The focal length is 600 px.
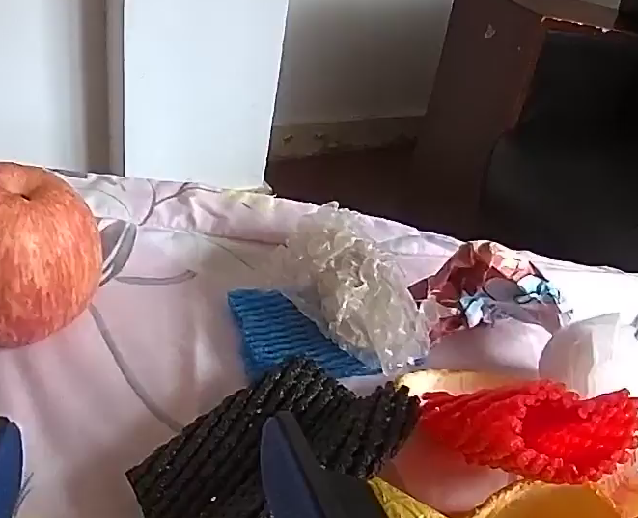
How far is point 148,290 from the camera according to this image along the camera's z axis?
11.46 inches

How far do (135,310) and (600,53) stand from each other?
976 millimetres

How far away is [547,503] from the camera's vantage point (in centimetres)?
22.2

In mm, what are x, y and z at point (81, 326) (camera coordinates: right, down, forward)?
(-111, 32, 264)

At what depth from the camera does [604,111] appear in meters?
1.052

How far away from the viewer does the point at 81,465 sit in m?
0.209

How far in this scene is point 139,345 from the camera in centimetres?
26.3

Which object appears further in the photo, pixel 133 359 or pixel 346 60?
pixel 346 60

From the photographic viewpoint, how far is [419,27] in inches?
54.73

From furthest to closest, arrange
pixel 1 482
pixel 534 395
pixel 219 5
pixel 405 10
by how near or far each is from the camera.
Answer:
pixel 405 10 → pixel 219 5 → pixel 534 395 → pixel 1 482

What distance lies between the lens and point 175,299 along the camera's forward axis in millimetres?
291

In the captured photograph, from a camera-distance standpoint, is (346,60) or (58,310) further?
(346,60)

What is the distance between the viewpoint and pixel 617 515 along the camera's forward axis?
204 millimetres

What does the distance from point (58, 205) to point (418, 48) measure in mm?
1352

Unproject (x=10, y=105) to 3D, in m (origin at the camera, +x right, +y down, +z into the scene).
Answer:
(-0.492, -0.260, 0.857)

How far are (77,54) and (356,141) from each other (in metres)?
0.765

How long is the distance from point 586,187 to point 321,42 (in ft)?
2.275
